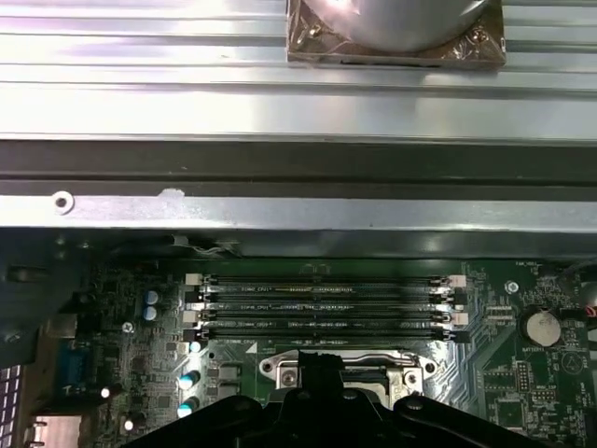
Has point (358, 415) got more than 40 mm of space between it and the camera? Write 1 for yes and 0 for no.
1
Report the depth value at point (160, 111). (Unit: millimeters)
around 261 mm
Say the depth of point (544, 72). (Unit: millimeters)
around 271 mm
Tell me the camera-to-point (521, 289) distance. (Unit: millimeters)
around 224 mm
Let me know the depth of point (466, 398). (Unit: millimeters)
around 213 mm
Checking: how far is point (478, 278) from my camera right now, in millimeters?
around 225 mm
